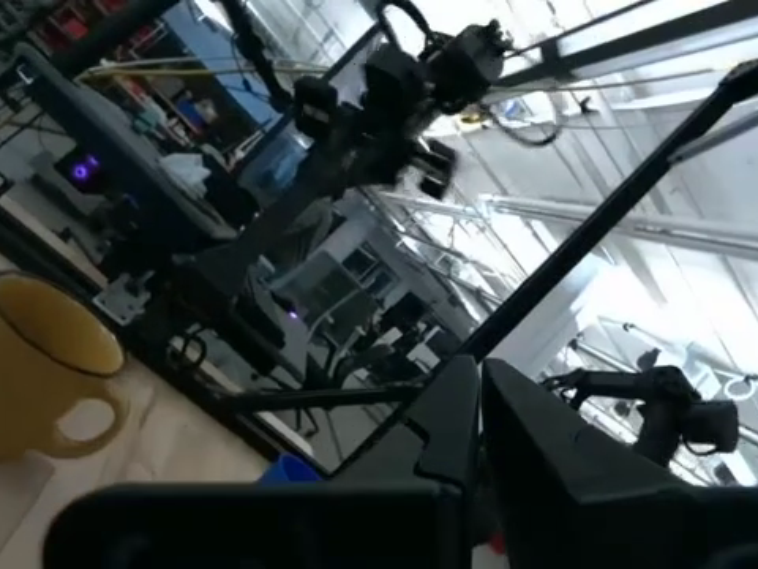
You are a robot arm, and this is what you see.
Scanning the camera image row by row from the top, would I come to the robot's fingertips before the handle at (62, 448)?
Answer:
Yes.
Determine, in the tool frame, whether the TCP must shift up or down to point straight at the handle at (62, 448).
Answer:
Down.
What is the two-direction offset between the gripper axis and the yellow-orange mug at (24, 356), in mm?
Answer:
258 millimetres to the left, 87 millimetres down.
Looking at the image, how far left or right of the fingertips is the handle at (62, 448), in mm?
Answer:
262 millimetres to the left.
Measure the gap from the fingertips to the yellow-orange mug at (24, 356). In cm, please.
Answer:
32.5 centimetres.
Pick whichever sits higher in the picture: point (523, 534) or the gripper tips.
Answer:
The gripper tips.
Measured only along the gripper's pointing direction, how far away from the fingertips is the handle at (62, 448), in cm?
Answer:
18.8 centimetres.
